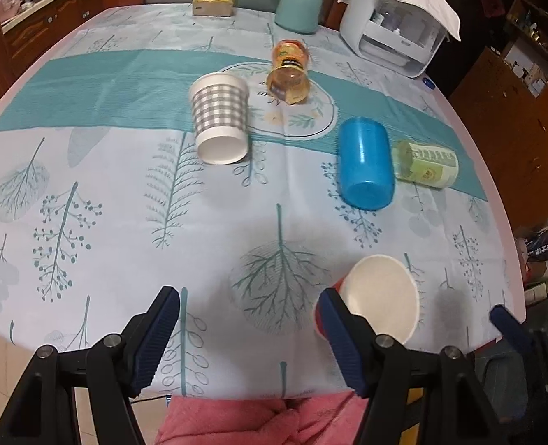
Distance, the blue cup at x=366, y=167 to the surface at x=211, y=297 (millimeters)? 216 millimeters.
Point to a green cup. x=428, y=163
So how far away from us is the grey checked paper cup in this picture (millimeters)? 240 millimeters.
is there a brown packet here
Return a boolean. False
